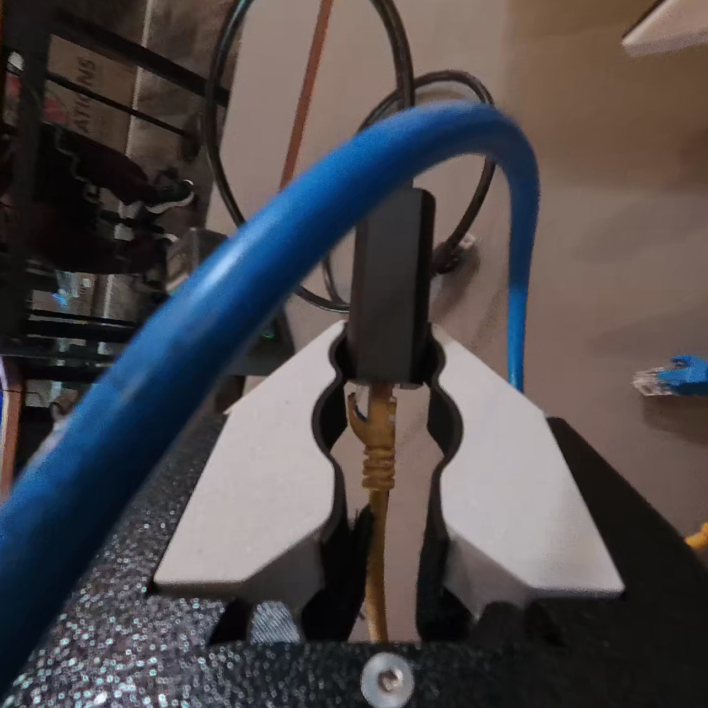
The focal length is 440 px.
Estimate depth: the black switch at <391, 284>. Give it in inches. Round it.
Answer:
From where the picture was taken, the black switch at <391, 284> is about 5 inches away.
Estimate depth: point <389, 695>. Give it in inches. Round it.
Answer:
From where the picture was taken, point <389, 695> is about 2 inches away.
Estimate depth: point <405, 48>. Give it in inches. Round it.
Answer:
From where the picture was taken, point <405, 48> is about 6 inches away.
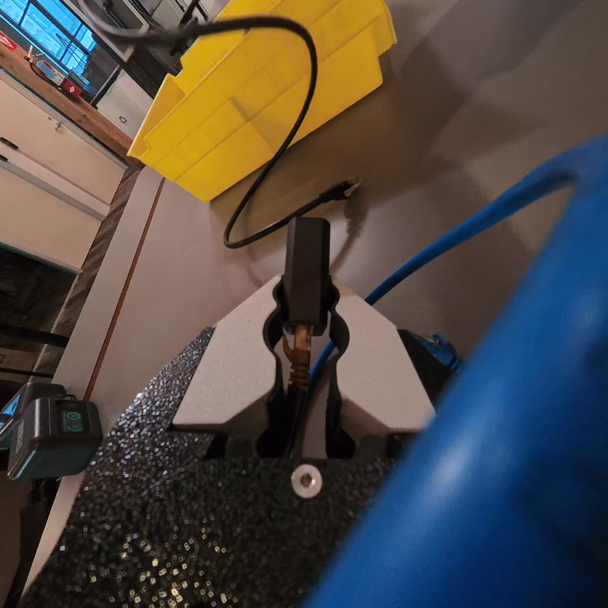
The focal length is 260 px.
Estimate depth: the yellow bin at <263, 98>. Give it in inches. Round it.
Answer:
From where the picture was taken, the yellow bin at <263, 98> is about 10 inches away.
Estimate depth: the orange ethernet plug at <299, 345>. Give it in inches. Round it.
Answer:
From where the picture was taken, the orange ethernet plug at <299, 345> is about 4 inches away.
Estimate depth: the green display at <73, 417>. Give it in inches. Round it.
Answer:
From where the picture was taken, the green display at <73, 417> is about 11 inches away.
